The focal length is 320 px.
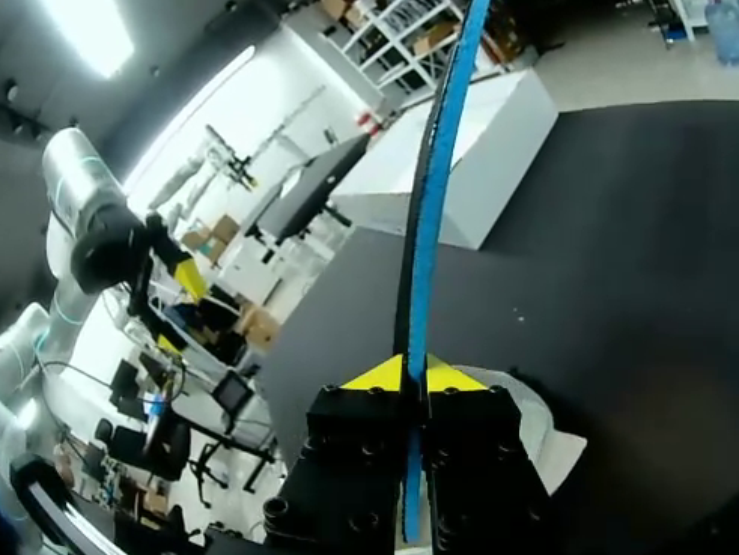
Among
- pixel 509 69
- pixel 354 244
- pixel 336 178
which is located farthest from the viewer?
pixel 509 69

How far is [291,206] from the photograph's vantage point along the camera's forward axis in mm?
1661

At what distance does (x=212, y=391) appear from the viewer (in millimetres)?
1710

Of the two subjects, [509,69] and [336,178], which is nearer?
[336,178]

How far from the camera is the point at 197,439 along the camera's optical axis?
256.0cm

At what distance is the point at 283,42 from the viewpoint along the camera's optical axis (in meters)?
3.783

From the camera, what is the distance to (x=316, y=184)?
1.518m

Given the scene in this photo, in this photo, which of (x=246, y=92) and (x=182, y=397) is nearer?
(x=182, y=397)

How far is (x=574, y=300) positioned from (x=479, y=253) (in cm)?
15.1

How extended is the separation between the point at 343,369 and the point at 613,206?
1.309 feet

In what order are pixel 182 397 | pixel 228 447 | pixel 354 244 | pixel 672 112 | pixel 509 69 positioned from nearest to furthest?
pixel 672 112, pixel 354 244, pixel 182 397, pixel 228 447, pixel 509 69

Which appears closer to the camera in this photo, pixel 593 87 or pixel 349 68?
pixel 593 87

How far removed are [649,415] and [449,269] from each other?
296mm

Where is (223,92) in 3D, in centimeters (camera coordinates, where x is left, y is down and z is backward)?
(223.2, -255.8, -370.7)

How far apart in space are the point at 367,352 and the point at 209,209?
4.186 metres

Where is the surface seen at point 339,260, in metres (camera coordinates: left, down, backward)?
(0.065, -0.035, -0.682)

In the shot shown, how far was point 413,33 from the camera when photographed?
3035mm

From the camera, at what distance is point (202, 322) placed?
3.515m

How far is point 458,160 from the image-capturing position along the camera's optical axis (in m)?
0.342

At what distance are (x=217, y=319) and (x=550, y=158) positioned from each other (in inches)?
168.08

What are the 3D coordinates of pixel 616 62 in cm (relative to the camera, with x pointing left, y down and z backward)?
(-179.4, -158.4, -141.7)

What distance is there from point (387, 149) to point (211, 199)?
13.123 ft

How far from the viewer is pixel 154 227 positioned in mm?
287
